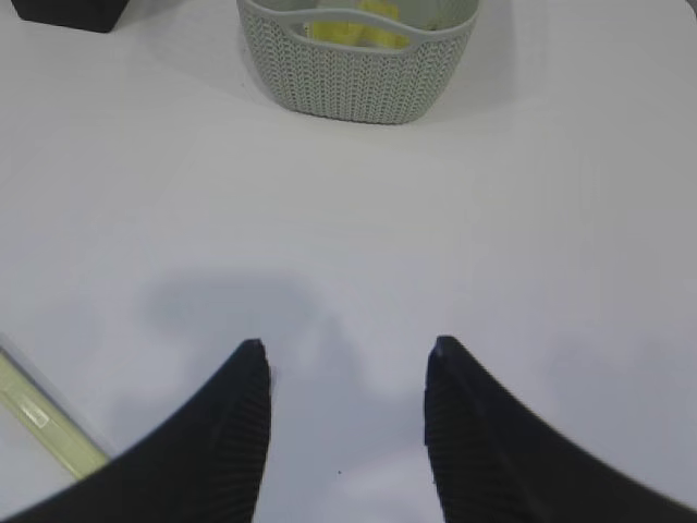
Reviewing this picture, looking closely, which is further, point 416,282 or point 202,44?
point 202,44

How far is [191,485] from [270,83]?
0.334 metres

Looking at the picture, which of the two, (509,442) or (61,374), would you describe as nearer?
(509,442)

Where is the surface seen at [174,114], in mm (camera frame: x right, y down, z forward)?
(-124, -89, 379)

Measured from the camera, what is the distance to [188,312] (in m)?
0.306

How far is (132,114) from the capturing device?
0.377 metres

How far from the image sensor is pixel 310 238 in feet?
1.099

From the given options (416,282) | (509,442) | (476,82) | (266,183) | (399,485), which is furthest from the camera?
(476,82)

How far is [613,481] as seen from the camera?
0.068 metres

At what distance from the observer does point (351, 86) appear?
1.128ft

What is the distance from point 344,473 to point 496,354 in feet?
0.347

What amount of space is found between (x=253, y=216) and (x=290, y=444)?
140mm

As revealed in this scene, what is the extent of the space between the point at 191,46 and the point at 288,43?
13.1 centimetres

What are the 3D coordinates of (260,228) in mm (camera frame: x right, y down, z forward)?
(-57, -8, 337)

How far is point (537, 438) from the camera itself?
3.09 inches

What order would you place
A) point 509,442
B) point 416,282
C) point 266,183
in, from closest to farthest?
point 509,442
point 416,282
point 266,183

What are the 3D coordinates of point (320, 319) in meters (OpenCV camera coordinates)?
(-0.017, 0.045, 0.308)

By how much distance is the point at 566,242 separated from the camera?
13.50 inches

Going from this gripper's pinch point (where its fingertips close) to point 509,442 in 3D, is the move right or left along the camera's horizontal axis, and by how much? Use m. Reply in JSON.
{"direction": "right", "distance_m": 0.024}

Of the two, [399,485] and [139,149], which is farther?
[139,149]

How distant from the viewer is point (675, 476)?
10.89 inches

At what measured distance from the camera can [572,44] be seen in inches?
17.18

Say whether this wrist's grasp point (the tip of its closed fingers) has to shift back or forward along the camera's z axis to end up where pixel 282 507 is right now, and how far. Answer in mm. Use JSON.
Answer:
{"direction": "forward", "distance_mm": 140}

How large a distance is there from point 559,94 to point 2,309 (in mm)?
398

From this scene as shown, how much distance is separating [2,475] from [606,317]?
33.2 cm

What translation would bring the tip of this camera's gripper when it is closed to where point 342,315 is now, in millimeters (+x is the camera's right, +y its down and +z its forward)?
(-4, 18, 189)

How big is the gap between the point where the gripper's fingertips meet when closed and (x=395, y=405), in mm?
179
